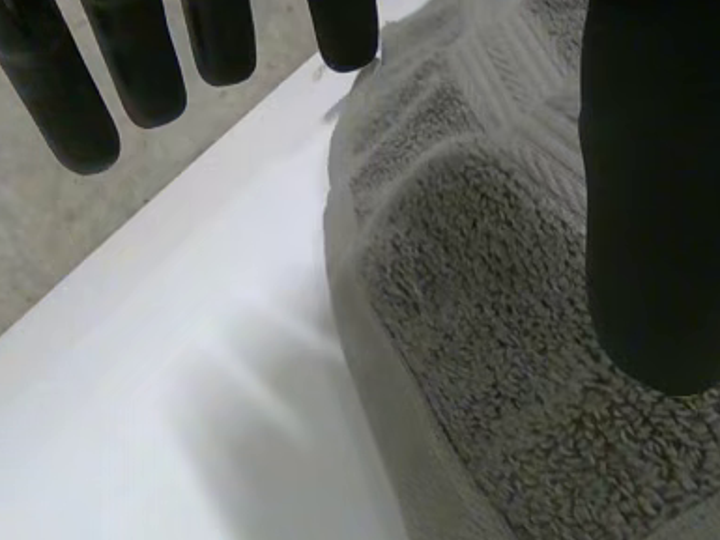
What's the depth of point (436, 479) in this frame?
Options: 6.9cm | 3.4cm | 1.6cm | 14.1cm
14.1cm
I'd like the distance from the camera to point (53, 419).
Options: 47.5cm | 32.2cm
32.2cm
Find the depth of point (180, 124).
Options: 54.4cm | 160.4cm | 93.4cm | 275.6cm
54.4cm
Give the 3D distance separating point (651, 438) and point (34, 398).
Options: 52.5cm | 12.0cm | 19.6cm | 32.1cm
32.1cm
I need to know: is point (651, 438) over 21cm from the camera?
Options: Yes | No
No
